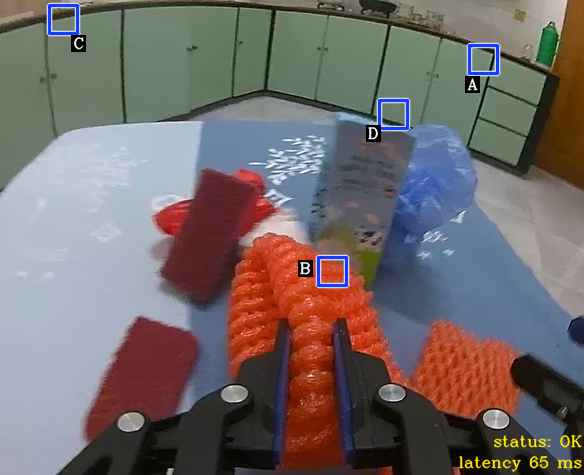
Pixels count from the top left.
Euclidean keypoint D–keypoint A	0.770 metres
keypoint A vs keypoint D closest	Keypoint A
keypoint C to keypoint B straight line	1.703 metres
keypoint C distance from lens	1.029 metres
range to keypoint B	0.141 metres
